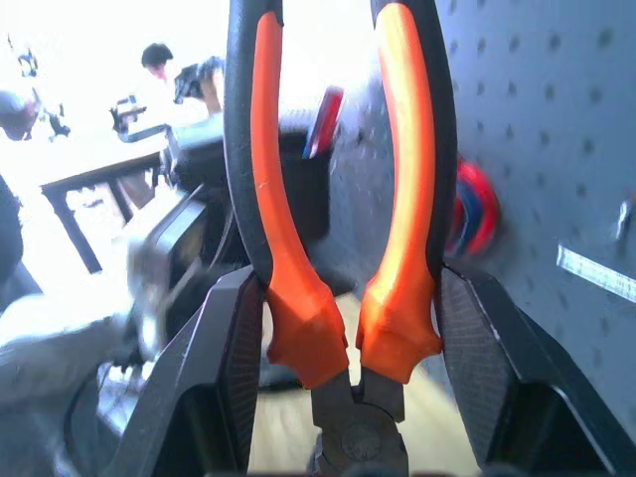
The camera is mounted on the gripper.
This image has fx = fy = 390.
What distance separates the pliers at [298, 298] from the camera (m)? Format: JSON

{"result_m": 0.089}

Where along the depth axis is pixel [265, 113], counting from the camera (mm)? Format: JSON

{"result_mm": 85}

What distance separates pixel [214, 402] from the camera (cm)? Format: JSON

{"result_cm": 6.5}

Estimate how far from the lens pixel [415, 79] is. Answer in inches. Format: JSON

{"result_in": 3.2}

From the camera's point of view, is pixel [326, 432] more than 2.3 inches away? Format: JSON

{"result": true}

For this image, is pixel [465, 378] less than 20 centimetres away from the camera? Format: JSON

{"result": true}

